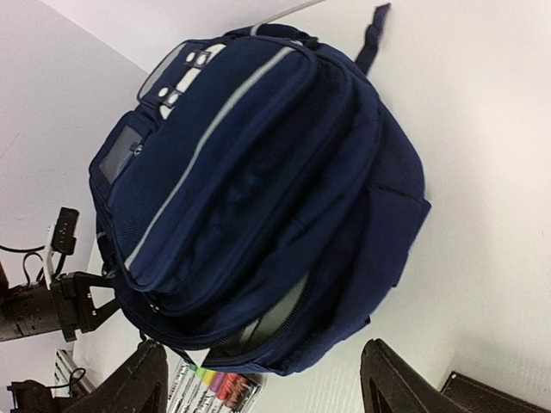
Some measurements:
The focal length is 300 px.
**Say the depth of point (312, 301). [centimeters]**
17.5 centimeters

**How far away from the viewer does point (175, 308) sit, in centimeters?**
19.6 centimeters

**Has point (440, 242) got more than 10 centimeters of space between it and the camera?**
Yes

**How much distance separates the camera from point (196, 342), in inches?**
6.5 inches

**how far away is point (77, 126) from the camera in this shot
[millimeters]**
584 millimeters

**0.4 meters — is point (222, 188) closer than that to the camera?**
Yes

